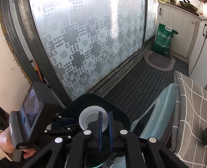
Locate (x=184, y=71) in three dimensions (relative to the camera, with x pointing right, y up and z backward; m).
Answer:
(0.958, 0.164, -0.800)

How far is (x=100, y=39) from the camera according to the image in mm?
431

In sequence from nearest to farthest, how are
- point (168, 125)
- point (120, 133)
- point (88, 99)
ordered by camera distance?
1. point (120, 133)
2. point (168, 125)
3. point (88, 99)

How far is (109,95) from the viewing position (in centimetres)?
68.6

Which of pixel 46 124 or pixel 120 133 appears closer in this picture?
pixel 120 133

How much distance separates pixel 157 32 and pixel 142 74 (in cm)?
70.1

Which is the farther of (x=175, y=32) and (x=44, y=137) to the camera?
(x=175, y=32)

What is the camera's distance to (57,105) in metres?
0.117

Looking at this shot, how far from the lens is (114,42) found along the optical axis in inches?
20.83

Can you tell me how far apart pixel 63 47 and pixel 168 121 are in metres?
0.372

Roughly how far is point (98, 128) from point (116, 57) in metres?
0.590

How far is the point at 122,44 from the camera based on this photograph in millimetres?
597

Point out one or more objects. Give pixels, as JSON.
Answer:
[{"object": "white cup", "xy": [88, 118]}]

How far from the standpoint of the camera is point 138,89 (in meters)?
0.697

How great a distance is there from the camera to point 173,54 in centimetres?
101.8

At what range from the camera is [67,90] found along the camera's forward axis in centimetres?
42.0

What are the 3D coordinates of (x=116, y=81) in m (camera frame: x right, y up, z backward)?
(0.098, 0.020, -0.726)

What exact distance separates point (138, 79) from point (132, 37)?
1.186 ft
